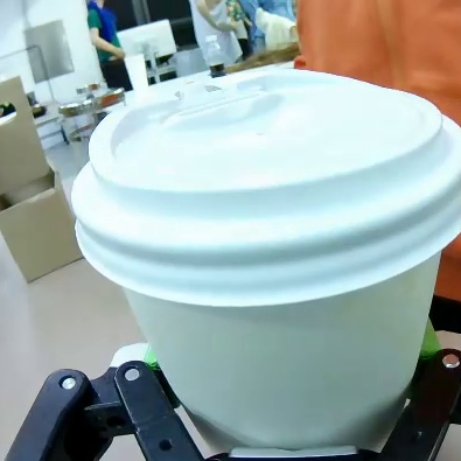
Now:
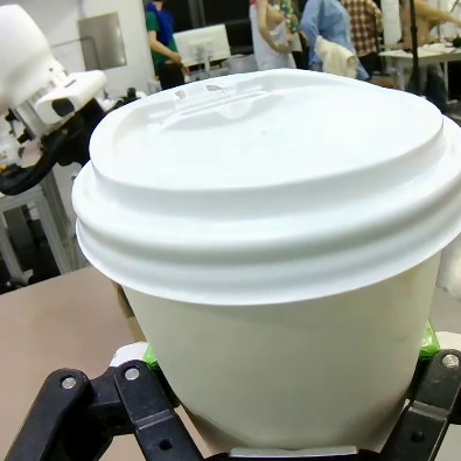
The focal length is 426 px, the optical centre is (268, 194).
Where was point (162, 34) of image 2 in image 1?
[105, 31]
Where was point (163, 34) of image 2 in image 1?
[106, 31]
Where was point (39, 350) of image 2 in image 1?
out of view
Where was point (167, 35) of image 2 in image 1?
[110, 32]
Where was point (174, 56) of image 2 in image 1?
[118, 52]
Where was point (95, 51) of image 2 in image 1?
[42, 60]
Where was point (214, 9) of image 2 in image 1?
[158, 9]
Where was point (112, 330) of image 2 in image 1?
out of view
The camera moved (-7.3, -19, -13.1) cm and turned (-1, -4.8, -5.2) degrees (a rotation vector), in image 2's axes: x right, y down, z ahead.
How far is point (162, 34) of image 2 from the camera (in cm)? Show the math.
Match in image 1: (105, 31)
Lens distortion: too large to triangulate
Depth ~ 415.0 cm
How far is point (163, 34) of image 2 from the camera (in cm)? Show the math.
Match in image 1: (106, 31)
Lens distortion: too large to triangulate
Depth ~ 415.4 cm
